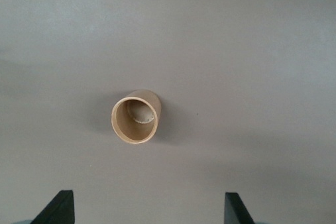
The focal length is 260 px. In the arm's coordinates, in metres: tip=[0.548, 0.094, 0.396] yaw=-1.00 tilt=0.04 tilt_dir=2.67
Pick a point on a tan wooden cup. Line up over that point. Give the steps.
Tan wooden cup: at (135, 116)
Where the gripper would land: (168, 107)
Gap right in the picture ≈ -0.068 m
Gap up in the picture ≈ -0.018 m
Picture right, in the arm's axes = (cos(yaw), sin(yaw)) = (cos(-1.00), sin(-1.00)) = (0.540, -0.841)
Picture up, in the arm's axes = (-sin(yaw), cos(yaw)) = (0.841, 0.540)
Move = gap right × picture right + gap up × picture up = -0.068 × (0.540, -0.841) + (-0.018) × (0.841, 0.540) = (-0.052, 0.047) m
Goal = tip + move = (0.548, 0.094) + (-0.052, 0.047) = (0.496, 0.141) m
Distance to move = √((-0.052)² + 0.047²) = 0.070 m
Lined up before the move (within 0.02 m)? 0.070 ≥ 0.02, so no
